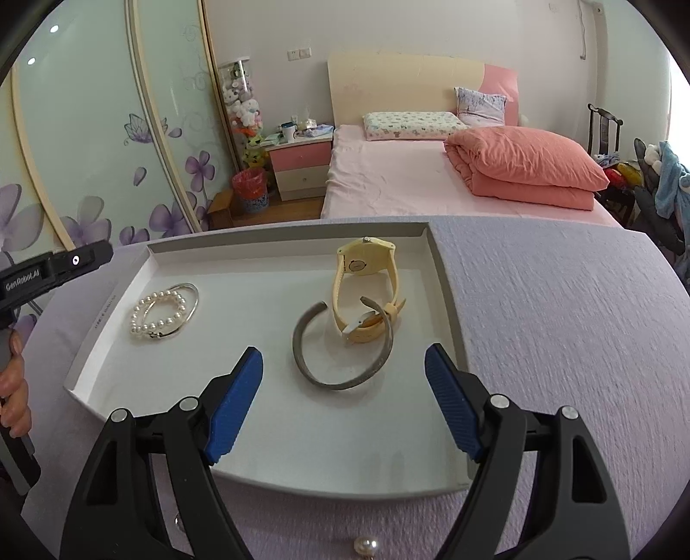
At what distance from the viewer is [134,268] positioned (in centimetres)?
24.4

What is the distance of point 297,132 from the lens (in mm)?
1693

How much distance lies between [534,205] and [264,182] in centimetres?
168.8

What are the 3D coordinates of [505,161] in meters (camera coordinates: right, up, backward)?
(0.586, 0.430, -0.766)

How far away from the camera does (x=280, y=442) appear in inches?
5.42

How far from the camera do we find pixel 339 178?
1113 mm

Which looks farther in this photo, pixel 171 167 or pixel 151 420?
pixel 171 167

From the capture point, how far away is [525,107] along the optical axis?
1.50m

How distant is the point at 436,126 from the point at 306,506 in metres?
1.74

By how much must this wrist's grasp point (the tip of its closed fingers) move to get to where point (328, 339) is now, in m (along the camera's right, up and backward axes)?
(-0.012, -0.007, -0.060)

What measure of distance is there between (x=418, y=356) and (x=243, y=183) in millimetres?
1851

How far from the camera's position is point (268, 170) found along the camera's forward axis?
6.152 feet

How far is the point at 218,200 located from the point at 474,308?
1.86m

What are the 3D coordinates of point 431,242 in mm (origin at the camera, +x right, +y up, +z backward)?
(74, 31, -215)

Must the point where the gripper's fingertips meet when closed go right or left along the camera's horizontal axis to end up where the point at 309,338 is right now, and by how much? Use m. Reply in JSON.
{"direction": "left", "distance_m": 0.027}

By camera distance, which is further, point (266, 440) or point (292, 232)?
point (292, 232)

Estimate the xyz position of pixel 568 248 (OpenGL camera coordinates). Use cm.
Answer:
(26.7, 3.7, -23.2)

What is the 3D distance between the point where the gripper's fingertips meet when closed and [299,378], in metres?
0.06

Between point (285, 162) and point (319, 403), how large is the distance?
1.85 m

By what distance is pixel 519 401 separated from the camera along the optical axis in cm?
13.5

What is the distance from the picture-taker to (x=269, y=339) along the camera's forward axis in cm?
19.5

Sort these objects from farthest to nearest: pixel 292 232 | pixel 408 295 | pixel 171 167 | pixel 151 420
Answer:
pixel 171 167
pixel 292 232
pixel 408 295
pixel 151 420

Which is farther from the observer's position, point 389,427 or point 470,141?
point 470,141

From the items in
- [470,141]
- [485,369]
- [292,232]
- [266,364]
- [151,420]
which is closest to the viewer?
[151,420]

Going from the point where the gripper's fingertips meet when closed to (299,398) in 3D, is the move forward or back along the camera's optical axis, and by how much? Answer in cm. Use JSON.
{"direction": "forward", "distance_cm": 2.9}

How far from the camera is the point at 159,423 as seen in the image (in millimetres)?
60

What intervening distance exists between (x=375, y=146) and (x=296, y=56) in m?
1.04
